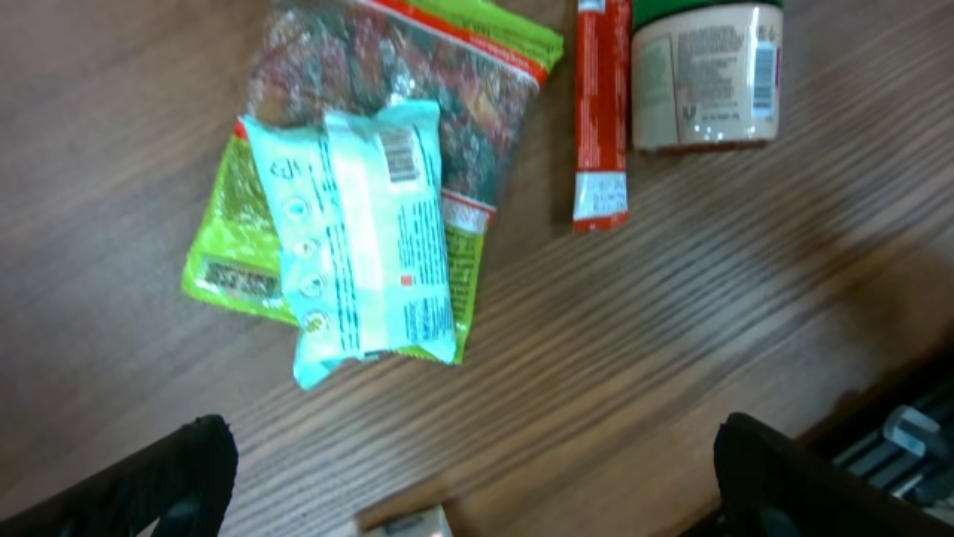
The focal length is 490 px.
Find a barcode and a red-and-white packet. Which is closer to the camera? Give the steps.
Barcode: pixel (398, 140), depth ≈ 20.7 cm
Red-and-white packet: pixel (601, 206), depth ≈ 26.1 cm
Comparison: 20.7 < 26.1
Closer: barcode
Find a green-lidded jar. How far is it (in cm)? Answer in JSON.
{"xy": [707, 42], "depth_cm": 21.0}
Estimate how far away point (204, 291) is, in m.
0.232
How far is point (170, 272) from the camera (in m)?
0.235
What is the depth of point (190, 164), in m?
0.229
